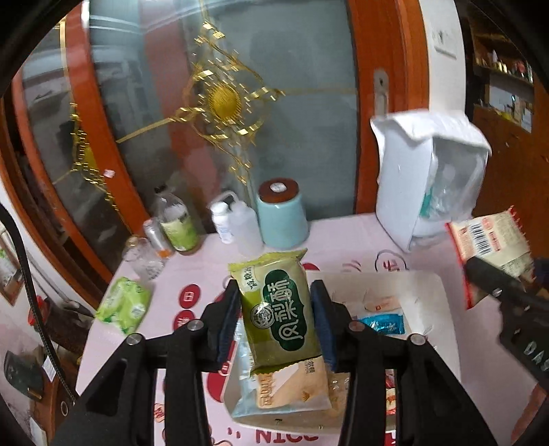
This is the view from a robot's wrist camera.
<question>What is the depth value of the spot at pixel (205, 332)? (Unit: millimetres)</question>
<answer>71 mm</answer>
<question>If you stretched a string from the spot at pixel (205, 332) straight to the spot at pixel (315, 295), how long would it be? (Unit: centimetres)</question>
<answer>5.5 cm</answer>
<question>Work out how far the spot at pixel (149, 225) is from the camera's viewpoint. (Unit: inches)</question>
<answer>17.7 in</answer>
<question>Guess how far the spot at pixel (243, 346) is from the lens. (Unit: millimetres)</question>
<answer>228 mm</answer>
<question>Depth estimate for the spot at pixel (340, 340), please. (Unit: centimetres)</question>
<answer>6.7 cm</answer>
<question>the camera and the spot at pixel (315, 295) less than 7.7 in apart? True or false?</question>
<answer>True</answer>
